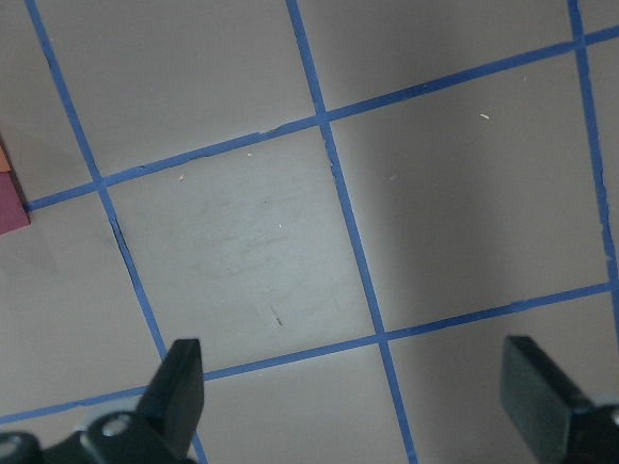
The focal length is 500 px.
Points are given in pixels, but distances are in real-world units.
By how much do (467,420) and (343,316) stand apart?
0.18 meters

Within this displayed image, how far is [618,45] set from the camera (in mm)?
440

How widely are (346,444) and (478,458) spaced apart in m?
0.15

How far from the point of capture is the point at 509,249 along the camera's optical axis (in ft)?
1.63

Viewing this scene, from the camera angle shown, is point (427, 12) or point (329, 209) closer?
point (427, 12)

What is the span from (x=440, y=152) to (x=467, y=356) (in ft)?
0.72

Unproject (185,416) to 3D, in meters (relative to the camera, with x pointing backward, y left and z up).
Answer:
(-0.127, 0.031, -0.047)

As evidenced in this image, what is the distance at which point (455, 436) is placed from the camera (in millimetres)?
556

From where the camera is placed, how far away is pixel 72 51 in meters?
0.48

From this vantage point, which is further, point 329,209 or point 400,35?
point 329,209

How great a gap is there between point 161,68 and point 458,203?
31.5 cm

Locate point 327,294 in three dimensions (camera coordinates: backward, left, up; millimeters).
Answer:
(-525, -19, -66)

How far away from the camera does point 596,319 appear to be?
1.668 feet

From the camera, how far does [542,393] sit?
0.12 meters

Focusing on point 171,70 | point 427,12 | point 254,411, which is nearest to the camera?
point 427,12

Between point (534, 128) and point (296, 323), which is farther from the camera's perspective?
point (296, 323)

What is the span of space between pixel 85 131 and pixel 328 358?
34.4 centimetres

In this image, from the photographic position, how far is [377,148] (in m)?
0.48

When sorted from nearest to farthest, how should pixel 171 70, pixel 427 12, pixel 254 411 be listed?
1. pixel 427 12
2. pixel 171 70
3. pixel 254 411

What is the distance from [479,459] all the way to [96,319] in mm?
455

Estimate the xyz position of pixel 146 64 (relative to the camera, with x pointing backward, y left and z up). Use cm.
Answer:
(-47.8, 15.6, 16.1)

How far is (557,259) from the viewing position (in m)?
0.49

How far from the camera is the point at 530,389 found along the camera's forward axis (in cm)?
12.3
